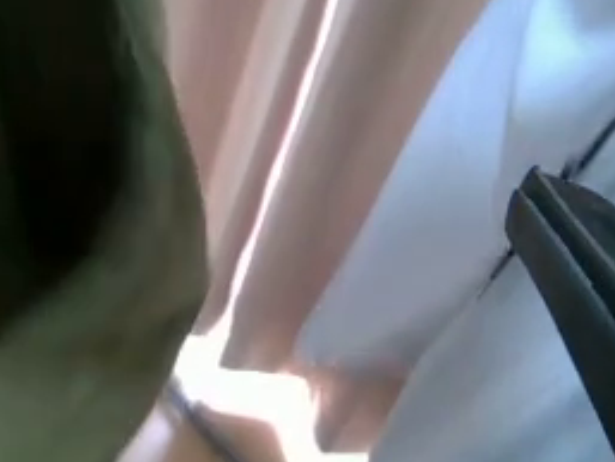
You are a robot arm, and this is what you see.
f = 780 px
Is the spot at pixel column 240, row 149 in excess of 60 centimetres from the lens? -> Yes.
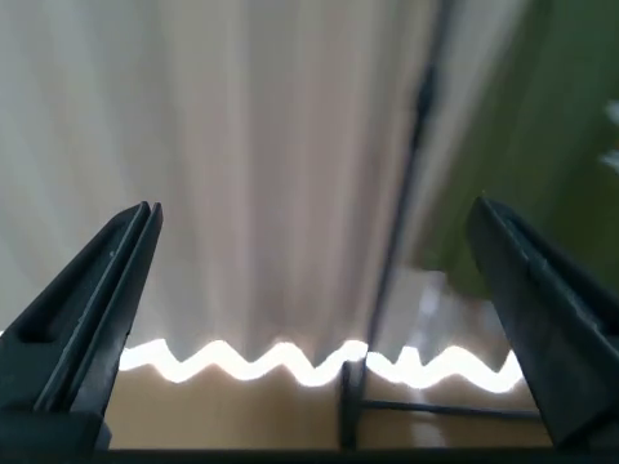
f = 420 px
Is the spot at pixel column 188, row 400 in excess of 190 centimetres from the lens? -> No.
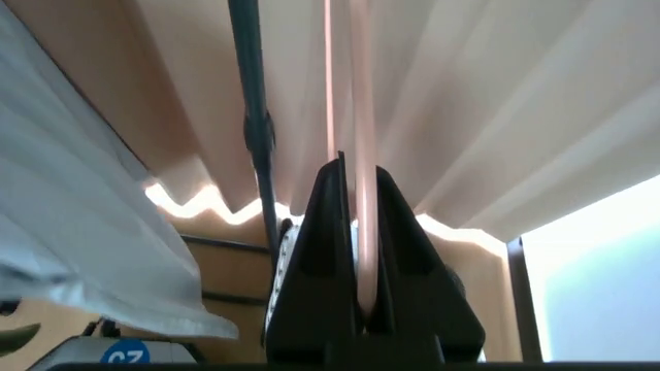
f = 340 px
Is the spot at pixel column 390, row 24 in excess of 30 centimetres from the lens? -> Yes.
